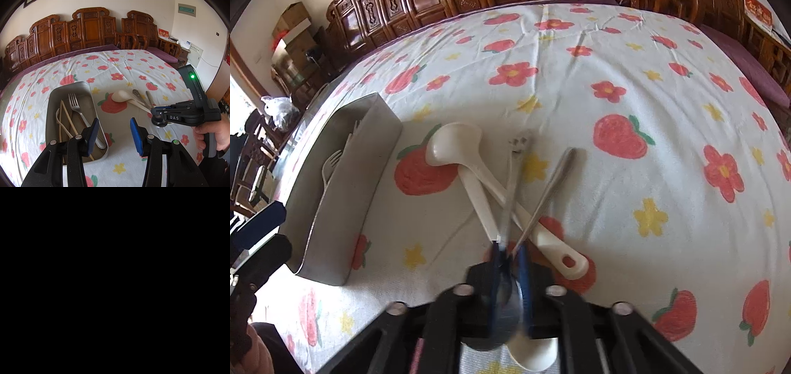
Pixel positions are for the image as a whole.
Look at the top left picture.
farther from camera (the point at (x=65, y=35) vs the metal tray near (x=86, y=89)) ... point at (x=65, y=35)
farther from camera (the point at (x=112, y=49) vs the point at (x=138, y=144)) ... point at (x=112, y=49)
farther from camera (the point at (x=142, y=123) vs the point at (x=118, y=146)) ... point at (x=142, y=123)
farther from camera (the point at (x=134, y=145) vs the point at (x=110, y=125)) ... point at (x=110, y=125)
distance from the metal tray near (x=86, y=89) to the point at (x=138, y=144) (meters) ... 0.222
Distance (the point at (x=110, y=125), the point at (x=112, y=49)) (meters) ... 0.987
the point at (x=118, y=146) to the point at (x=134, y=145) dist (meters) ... 0.037
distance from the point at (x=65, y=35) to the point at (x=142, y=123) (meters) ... 1.318
